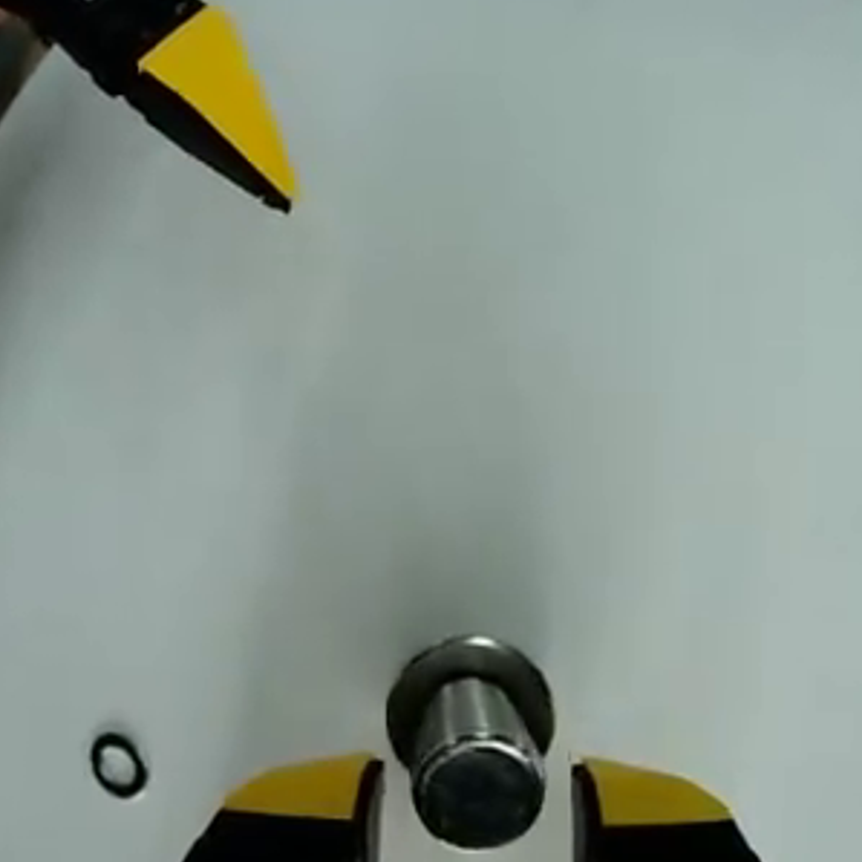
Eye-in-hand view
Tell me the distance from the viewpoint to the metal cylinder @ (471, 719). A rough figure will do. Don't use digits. nine centimetres
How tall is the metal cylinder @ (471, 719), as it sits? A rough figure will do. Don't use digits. seven centimetres
